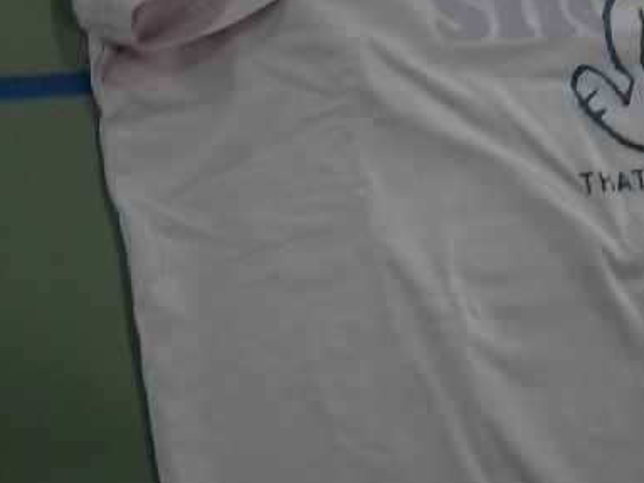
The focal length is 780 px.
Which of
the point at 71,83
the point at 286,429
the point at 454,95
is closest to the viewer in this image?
the point at 286,429

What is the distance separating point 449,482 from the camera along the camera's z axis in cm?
29.5

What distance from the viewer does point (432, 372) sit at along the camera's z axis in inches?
11.97

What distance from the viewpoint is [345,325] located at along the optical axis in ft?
0.996

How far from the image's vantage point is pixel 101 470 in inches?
10.98

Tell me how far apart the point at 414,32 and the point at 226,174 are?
105mm

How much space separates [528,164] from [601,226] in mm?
41

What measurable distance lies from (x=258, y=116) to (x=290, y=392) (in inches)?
4.35

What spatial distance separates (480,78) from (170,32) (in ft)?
0.430

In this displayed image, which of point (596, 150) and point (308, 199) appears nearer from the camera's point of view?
point (308, 199)

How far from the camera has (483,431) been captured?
302mm

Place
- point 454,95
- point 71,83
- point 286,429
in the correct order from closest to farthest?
1. point 286,429
2. point 71,83
3. point 454,95

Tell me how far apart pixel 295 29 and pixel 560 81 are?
12.0 cm

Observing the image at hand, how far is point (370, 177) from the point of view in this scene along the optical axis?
0.320 m

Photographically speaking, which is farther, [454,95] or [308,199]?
[454,95]

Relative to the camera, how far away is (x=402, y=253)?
1.024 ft

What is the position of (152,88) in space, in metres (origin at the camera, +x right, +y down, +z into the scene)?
(-0.066, -0.060, 0.317)

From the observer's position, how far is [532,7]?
35.4cm

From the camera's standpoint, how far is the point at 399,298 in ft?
1.011

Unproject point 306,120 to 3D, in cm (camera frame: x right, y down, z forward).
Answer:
(-0.6, -4.9, 32.3)

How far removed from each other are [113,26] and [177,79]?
1.20 inches

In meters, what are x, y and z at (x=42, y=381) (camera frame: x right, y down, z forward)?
(-0.099, 0.050, 0.284)

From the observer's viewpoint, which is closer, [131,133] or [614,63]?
[131,133]
